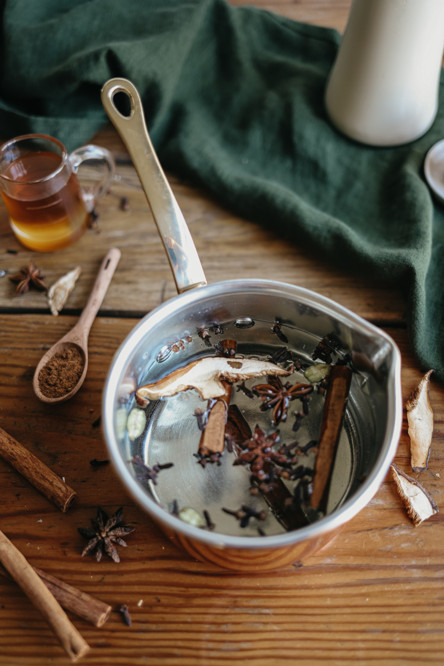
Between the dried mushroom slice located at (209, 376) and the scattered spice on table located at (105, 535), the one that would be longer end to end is the dried mushroom slice.
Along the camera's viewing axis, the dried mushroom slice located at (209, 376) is 37 cm out.
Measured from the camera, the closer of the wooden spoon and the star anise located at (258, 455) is the star anise.
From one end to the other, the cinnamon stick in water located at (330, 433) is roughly 7 cm.
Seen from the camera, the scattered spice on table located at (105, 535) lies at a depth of 33 cm.
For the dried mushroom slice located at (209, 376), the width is 2 cm.
